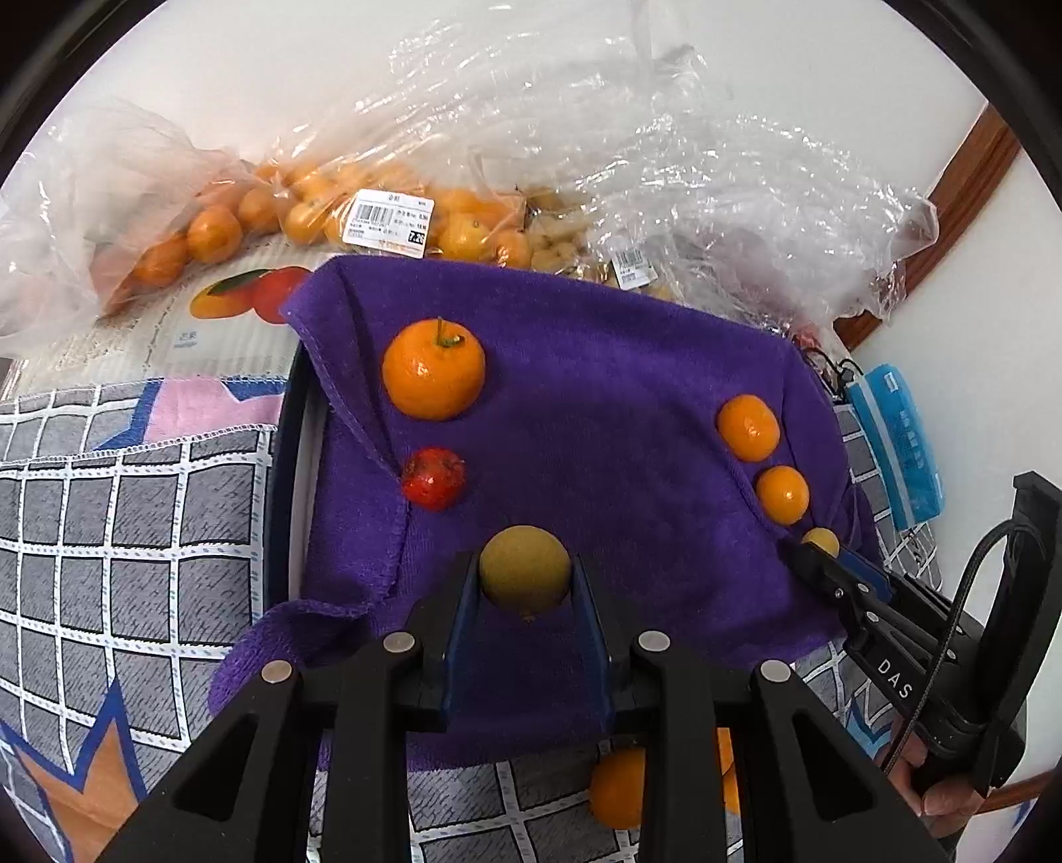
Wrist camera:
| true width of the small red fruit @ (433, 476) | 0.9 inches |
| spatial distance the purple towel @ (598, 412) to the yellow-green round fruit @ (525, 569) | 4.7 inches |
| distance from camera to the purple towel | 8.2 inches |
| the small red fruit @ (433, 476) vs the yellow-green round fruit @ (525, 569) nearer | The yellow-green round fruit |
